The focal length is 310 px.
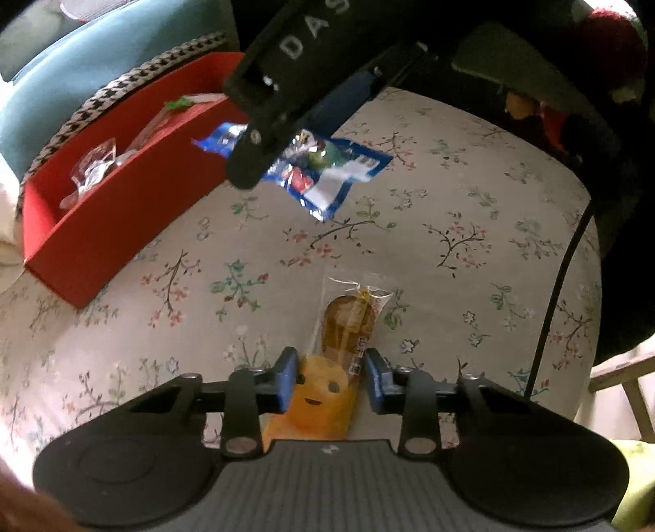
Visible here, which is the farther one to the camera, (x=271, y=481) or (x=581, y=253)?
(x=581, y=253)

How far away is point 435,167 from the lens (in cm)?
23.2

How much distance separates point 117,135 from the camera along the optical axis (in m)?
0.260

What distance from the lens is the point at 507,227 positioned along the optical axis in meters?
0.204

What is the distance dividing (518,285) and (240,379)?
0.186 meters

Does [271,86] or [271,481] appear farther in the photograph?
[271,86]

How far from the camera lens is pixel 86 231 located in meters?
0.160

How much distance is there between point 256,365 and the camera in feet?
0.538

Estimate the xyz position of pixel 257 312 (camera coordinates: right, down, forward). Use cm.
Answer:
(-4.3, 1.7, 17.9)

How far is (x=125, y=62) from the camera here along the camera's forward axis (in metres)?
0.222

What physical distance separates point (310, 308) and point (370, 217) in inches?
3.10

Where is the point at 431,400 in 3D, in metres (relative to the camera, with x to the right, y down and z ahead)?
(0.029, 0.033, 0.080)

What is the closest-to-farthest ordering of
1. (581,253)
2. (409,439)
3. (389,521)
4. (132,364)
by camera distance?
(389,521) < (409,439) < (132,364) < (581,253)

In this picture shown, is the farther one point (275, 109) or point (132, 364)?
point (132, 364)

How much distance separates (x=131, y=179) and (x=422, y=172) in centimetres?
22.1

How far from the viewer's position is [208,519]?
3.7 cm

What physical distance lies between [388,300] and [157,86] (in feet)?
1.151

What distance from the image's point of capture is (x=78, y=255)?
0.164 meters

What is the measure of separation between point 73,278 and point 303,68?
21.7 cm

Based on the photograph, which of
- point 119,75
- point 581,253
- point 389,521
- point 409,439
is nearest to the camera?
point 389,521

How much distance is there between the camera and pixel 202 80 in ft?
0.968

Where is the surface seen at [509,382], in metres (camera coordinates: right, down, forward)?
(0.108, 0.059, 0.154)

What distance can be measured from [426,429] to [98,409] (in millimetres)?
203
